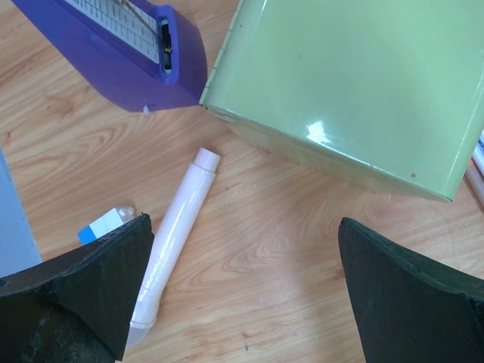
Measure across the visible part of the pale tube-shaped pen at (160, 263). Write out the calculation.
Actual size: about 23.6 cm
Endpoints: (128, 344), (207, 150)
Size in the image = sqrt((207 - 128)^2 + (344 - 150)^2) = 209 px
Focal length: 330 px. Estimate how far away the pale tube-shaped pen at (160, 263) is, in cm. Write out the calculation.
Depth = focal length * actual size / size in the image = 330 * 23.6 / 209 = 37.3 cm
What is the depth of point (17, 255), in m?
0.42
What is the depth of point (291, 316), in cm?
36.5
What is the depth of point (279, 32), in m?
0.17
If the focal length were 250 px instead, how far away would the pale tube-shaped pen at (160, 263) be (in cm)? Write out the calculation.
Depth = focal length * actual size / size in the image = 250 * 23.6 / 209 = 28.2 cm
